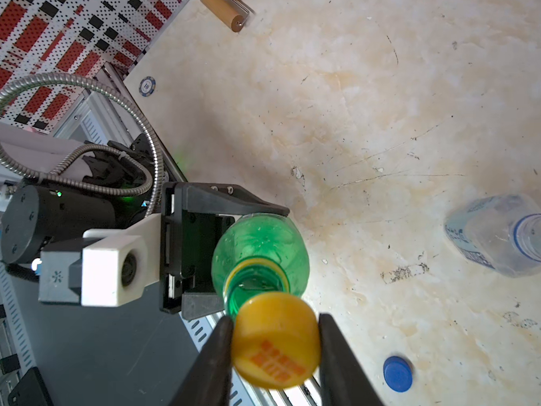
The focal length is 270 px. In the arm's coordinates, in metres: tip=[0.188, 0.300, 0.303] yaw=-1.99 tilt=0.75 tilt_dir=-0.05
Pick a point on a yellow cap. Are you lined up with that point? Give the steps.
Yellow cap: at (277, 340)
Going straight down, the gripper lands at: (278, 335)
Gap right in the picture ≈ 0.004 m
Gap up in the picture ≈ 0.003 m
Picture right, in the arm's axes = (cos(yaw), sin(yaw)) = (cos(-1.99), sin(-1.99)) = (-0.407, -0.913)
Picture up, in the arm's axes = (-sin(yaw), cos(yaw)) = (0.913, -0.407)
Move = gap right × picture right + gap up × picture up = 0.004 × (-0.407, -0.913) + 0.003 × (0.913, -0.407) = (0.001, -0.005) m
Goal = tip + move = (0.188, 0.300) + (0.001, -0.005) = (0.189, 0.295) m
Length of the move = √(0.001² + (-0.005)²) = 0.005 m
Lined up (within 0.02 m)? 0.005 < 0.02, so yes
